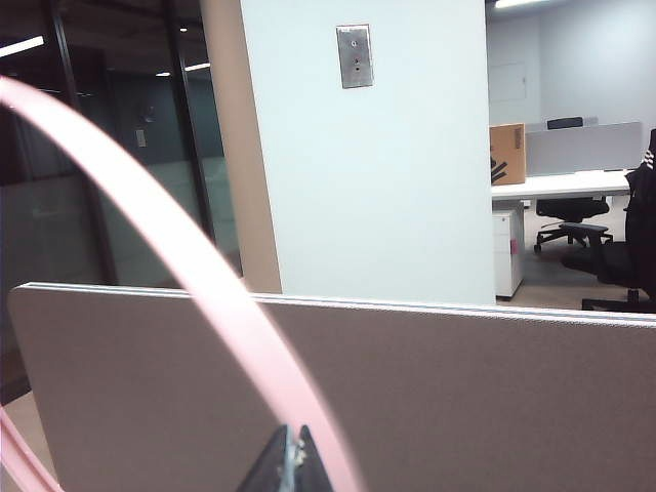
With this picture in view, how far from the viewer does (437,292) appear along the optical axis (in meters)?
2.013

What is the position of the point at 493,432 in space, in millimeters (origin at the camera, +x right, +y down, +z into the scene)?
(112, 132, 330)

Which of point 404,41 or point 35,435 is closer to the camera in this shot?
point 404,41

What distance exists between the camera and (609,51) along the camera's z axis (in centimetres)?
466.5

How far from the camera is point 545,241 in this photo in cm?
440.6

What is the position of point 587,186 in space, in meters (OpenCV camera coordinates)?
(1.627, -0.375, 3.006)

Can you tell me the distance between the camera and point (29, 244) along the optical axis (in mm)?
2727

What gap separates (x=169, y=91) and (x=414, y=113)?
8.527 ft

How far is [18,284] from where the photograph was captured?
8.733 feet

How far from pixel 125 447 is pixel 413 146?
1.563 meters

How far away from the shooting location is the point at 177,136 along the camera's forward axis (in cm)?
378.6

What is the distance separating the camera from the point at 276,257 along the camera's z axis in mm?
1768

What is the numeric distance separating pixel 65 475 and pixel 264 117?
129.2cm

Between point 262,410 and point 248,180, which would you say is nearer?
point 262,410

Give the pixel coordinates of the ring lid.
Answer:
[194,276]

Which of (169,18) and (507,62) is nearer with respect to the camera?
(169,18)

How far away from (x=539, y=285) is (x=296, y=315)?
3275 millimetres

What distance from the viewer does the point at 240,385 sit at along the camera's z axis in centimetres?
42.7
